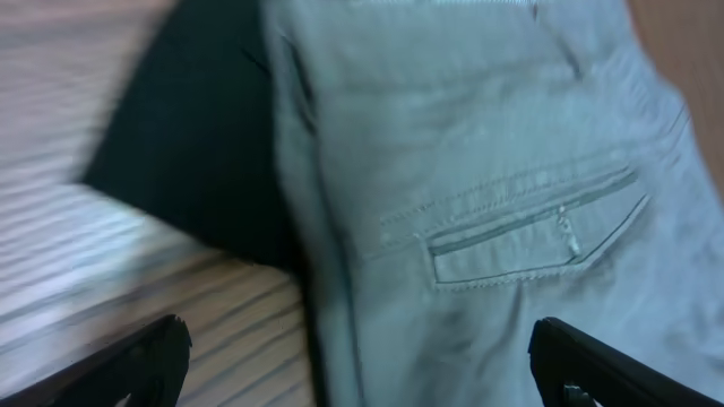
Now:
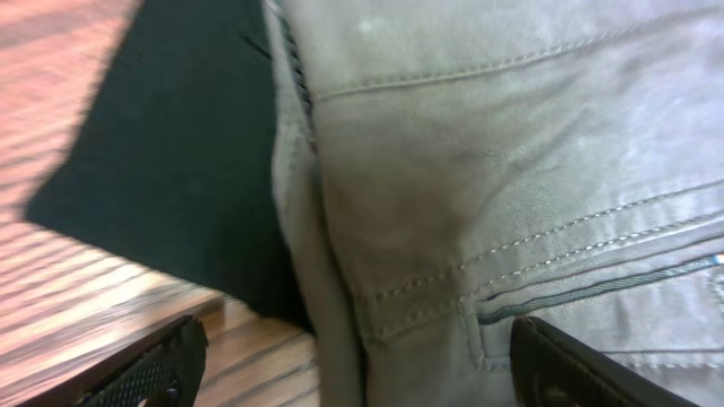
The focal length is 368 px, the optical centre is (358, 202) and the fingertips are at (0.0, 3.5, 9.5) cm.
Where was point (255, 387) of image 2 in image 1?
[253, 325]
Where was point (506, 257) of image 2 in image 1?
[444, 208]
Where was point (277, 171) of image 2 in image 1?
[279, 148]
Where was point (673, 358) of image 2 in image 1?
[542, 272]
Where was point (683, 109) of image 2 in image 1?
[536, 117]
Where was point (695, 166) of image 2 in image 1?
[545, 153]
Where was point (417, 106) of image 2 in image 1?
[382, 104]
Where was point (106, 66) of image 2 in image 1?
[137, 65]
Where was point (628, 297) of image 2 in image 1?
[515, 235]
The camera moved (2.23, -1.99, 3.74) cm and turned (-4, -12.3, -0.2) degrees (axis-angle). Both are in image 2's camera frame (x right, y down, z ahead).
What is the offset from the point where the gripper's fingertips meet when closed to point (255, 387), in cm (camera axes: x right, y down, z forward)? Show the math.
Match in image 1: (253, 325)
Lens distortion: small
Corrected for the turn = (253, 325) rotated by (4, 12.3, 0.2) degrees = (336, 293)
Disparity in y = 293 - 387 = -94 px
Pixels from centre = 293 - 202 = 91 px
Depth = (focal length · move down - pixels from centre · move ahead) / disparity = (368 · (-1.99) - 91 · 3.74) / (-94) = (-732.32 - 340.34) / (-94) = -1072.66 / (-94) = 11.4 cm
Right of the camera = (x - centre x) · depth / focal length = (255 - 358) · 11.4 / 368 = -3.2 cm
Down from the camera = (y - centre y) · depth / focal length = (387 - 202) · 11.4 / 368 = 5.7 cm
Offset = (right, down, depth) - fingertips = (-3.2, 5.7, 11.4) - (0.0, 3.5, 9.5) = (-3.2, 2.2, 1.9) cm
If I closed now, would that point be between the fingertips? no
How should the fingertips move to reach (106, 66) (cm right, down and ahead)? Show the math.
Match in image 1: (137, 65)
Lens distortion: small
Corrected for the turn = (137, 65) rotated by (4, 12.3, 0.2) degrees = (230, 49)
Disparity in x = 230 - 106 = 124 px
Pixels from centre = 230 - 358 = -128 px
Depth = (focal length · move right - pixels from centre · move ahead) / disparity = (368 · 2.23 - (-128) · 3.74) / 124 = (820.64 - (-478.72)) / 124 = 1299.36 / 124 = 10.5 cm
Right of the camera = (x - centre x) · depth / focal length = (106 - 358) · 10.5 / 368 = -7.2 cm
Down from the camera = (y - centre y) · depth / focal length = (66 - 202) · 10.5 / 368 = -3.9 cm
Offset = (right, down, depth) - fingertips = (-7.2, -3.9, 10.5) - (0.0, 3.5, 9.5) = (-7.2, -7.4, 1.0) cm
If I closed now, would that point be between the fingertips? no
